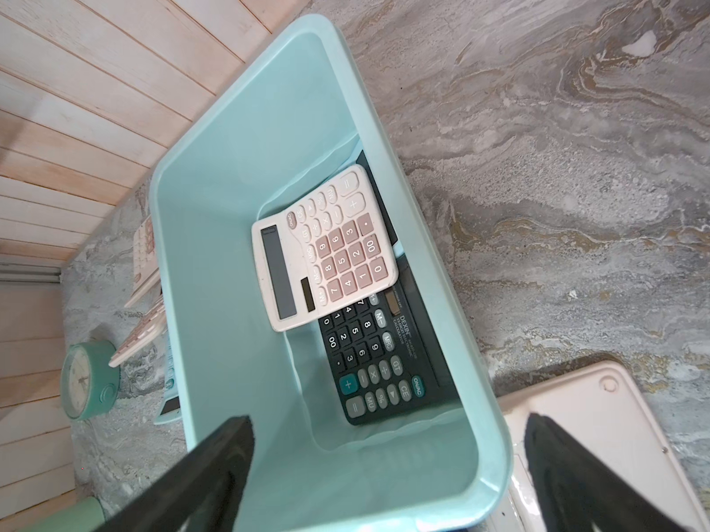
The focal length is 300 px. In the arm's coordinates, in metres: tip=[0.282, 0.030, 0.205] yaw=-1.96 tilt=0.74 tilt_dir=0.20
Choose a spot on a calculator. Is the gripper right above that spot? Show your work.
Calculator: pixel (324, 252)
Spot straight below the gripper: (490, 350)
Error right in the image ≈ -0.147 m
Error up in the image ≈ 0.086 m
Image right, in the arm's axes = (cos(yaw), sin(yaw)) = (cos(-1.96), sin(-1.96)) = (-0.379, -0.925)
Image up, in the arm's axes = (-sin(yaw), cos(yaw)) = (0.925, -0.379)
Move = error right · image right + error up · image up = -0.147 · (-0.379, -0.925) + 0.086 · (0.925, -0.379) = (0.135, 0.103) m
New position = tip + move = (0.282, 0.030) + (0.135, 0.103) = (0.417, 0.133) m
Distance to move = √(0.135² + 0.103²) = 0.170 m
Lined up (within 0.02 m)? 0.170 ≥ 0.02, so no
